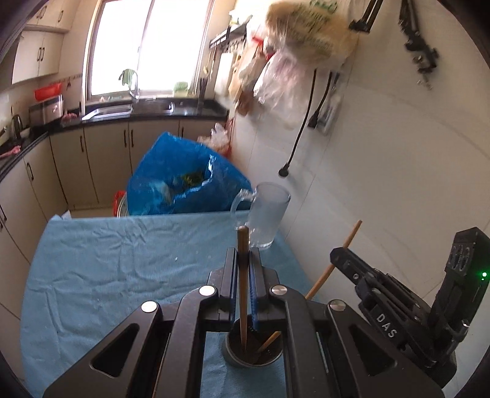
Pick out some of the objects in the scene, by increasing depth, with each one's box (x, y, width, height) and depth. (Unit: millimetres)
1. clear glass pitcher: [230, 182, 61, 66], 387 mm
2. clear plastic bag: [254, 50, 59, 79], 495 mm
3. blue plastic bag: [127, 133, 124, 83], 719 mm
4. metal sink: [81, 104, 52, 17], 1081 mm
5. clear plastic bag: [197, 123, 33, 33], 1094 mm
6. metal sink: [133, 98, 42, 17], 1148 mm
7. silver faucet: [129, 71, 11, 32], 1200 mm

